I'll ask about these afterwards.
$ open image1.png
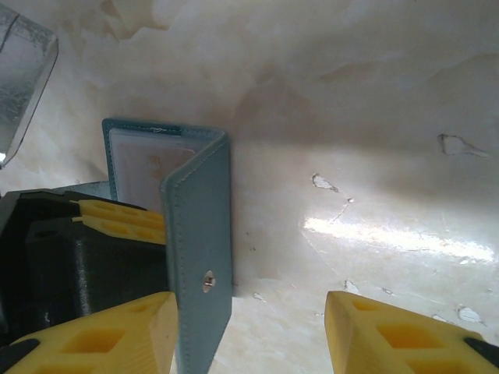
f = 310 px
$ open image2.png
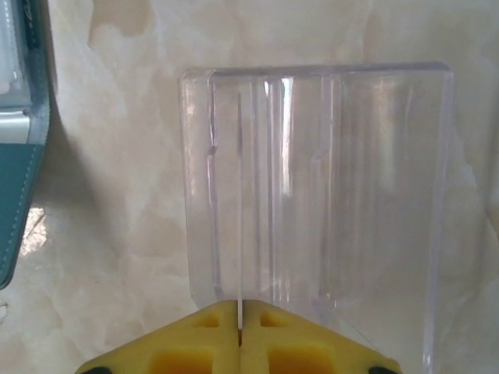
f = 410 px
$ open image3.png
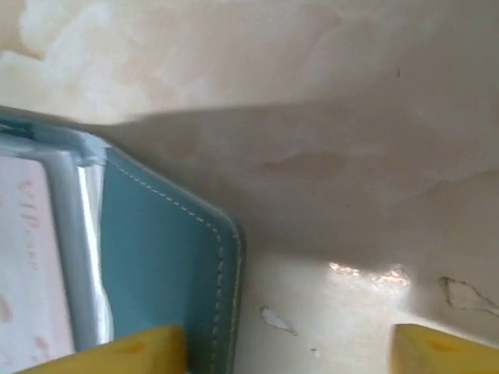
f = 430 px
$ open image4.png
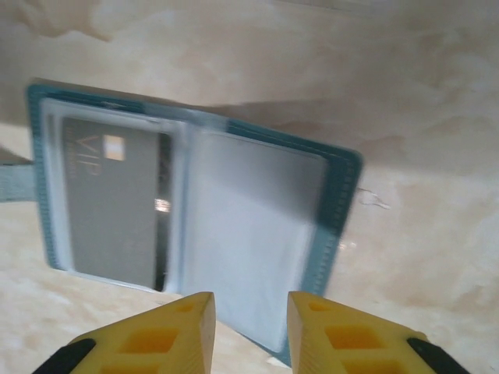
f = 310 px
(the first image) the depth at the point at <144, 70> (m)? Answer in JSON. {"value_m": 0.163}
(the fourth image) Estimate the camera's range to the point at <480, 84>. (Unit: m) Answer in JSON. {"value_m": 0.120}
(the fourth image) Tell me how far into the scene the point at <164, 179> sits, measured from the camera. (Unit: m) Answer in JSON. {"value_m": 0.142}
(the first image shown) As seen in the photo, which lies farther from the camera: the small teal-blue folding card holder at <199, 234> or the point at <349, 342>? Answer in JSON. {"value": "small teal-blue folding card holder at <199, 234>"}
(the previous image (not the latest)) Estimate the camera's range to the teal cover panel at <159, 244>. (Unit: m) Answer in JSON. {"value_m": 0.130}
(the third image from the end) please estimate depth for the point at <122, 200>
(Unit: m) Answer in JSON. {"value_m": 0.183}
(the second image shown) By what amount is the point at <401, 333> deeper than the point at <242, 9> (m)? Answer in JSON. {"value_m": 0.035}
